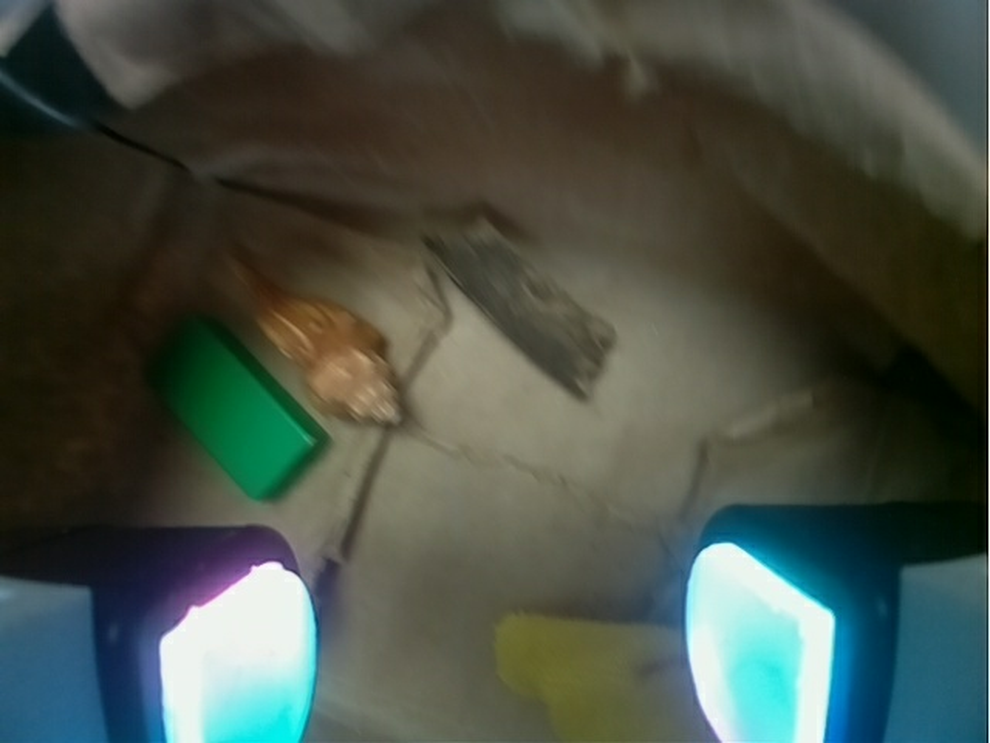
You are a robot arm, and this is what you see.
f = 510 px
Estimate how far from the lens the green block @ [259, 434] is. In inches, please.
6.4 inches from the camera.
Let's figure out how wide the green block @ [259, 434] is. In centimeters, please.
Approximately 3.1 centimeters.
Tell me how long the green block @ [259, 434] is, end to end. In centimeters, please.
Around 6.3 centimeters, longest side.
